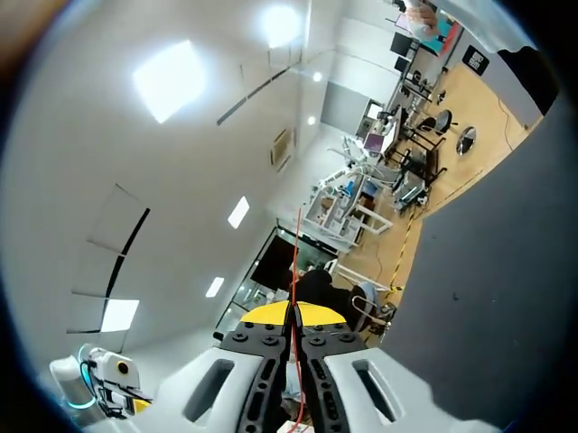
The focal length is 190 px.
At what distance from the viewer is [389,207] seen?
3.25 meters

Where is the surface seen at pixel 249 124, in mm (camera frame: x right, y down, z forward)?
(-655, -1435, 2525)

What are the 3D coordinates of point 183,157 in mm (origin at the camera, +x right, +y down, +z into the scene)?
(-1185, -680, 1727)

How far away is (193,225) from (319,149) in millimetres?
4201

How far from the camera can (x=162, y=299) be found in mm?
2375

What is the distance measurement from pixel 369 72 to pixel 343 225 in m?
3.97

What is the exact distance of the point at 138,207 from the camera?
4.655ft

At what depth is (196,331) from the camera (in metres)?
4.24

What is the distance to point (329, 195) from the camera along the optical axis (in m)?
4.89

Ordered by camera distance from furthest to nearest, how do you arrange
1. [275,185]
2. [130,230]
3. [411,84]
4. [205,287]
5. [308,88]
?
[275,185] > [205,287] > [308,88] > [411,84] > [130,230]

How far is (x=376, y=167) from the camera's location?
8.081ft

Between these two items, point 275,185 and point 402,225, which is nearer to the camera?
point 402,225

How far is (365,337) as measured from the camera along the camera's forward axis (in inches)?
67.30

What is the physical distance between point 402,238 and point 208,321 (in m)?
5.91

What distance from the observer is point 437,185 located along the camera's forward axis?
5.738 feet

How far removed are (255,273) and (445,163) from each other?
2.65 m

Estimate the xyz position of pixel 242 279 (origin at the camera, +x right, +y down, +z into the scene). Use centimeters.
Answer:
(-165.6, 189.9, 579.9)

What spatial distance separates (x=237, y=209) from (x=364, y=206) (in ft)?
9.95

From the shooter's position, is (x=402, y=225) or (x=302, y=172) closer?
(x=402, y=225)

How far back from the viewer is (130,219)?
1.36 m

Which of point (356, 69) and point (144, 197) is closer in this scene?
point (144, 197)

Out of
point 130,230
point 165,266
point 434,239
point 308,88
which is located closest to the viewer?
point 434,239

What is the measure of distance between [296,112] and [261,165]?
57.54 inches
